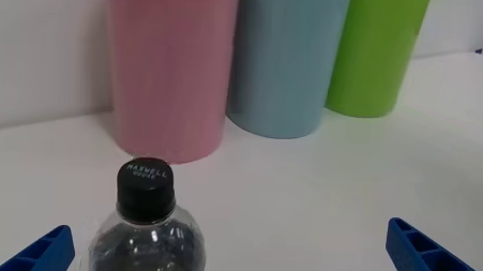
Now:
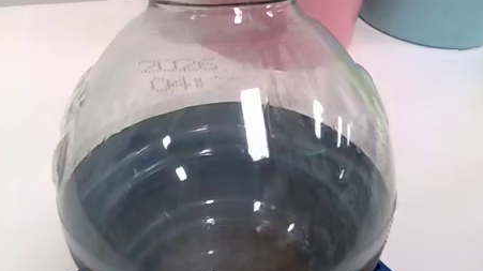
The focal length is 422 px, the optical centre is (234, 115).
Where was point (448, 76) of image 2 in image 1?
[284, 159]
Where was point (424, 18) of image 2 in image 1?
[268, 120]
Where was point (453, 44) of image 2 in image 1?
[289, 135]
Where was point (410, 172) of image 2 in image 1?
[252, 228]
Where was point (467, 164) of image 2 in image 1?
[286, 218]
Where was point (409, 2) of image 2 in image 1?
[257, 110]
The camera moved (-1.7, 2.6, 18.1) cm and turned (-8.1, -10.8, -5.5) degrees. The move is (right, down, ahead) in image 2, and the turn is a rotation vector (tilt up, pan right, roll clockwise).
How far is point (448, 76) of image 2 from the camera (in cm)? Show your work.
Match in image 1: (284, 159)
Lens distortion: small
With the camera's turn undone = (284, 159) rotated by (8.1, 10.8, 5.5) degrees = (365, 108)
Shift in x = 365 - 448 = -83 px
Pixels from centre = 365 - 234 = 131 px
Depth = (focal length · move right - pixels from centre · move ahead) / shift = (422 · (-1.7) - 131 · 18.1) / (-83) = (-717.4 - 2371.1) / (-83) = -3088.5 / (-83) = 37.2 cm
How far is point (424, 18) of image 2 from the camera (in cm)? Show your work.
Match in image 1: (268, 120)
Lens distortion: small
With the camera's turn undone = (268, 120) rotated by (8.1, 10.8, 5.5) degrees = (353, 66)
Shift in x = 353 - 424 = -71 px
Pixels from centre = 353 - 234 = 119 px
Depth = (focal length · move right - pixels from centre · move ahead) / shift = (422 · (-1.7) - 119 · 18.1) / (-71) = (-717.4 - 2153.9) / (-71) = -2871.3 / (-71) = 40.4 cm
